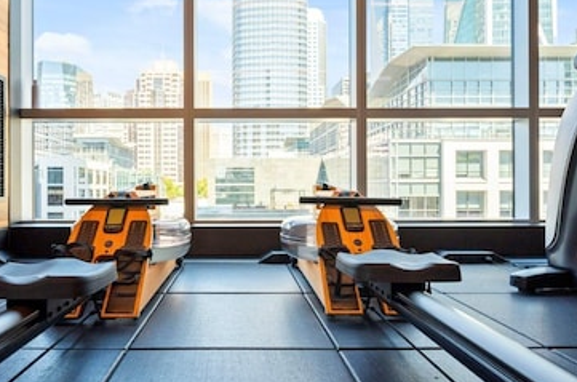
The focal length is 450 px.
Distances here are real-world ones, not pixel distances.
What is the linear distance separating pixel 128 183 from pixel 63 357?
116 inches

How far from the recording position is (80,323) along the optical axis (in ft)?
6.87

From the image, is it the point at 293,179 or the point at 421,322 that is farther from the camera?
the point at 293,179

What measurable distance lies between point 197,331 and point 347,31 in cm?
362

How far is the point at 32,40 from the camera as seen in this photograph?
4.21 meters

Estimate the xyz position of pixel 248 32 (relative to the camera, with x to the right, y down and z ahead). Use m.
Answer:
(-0.44, -1.64, 4.64)

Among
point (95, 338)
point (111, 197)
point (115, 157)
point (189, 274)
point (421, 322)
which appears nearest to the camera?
point (421, 322)

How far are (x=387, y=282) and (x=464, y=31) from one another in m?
4.03

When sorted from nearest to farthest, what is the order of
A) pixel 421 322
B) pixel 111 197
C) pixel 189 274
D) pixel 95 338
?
pixel 421 322
pixel 95 338
pixel 111 197
pixel 189 274

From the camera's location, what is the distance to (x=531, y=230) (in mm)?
4510

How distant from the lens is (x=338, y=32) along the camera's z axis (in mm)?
4734

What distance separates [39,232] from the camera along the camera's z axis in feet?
12.6

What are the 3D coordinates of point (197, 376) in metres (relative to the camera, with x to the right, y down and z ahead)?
(-0.33, 0.65, 1.55)

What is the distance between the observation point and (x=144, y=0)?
4.39m

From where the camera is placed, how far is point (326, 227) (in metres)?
2.65

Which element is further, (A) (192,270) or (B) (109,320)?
(A) (192,270)

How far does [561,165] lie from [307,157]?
7.12ft

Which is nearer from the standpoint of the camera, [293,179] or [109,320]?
[109,320]

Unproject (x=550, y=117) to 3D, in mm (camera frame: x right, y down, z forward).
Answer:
(2497, -712, 4679)

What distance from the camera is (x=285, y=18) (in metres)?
4.73

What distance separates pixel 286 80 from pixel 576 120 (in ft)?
8.10

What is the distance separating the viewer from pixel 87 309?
2.26 meters

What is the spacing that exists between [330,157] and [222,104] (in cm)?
120
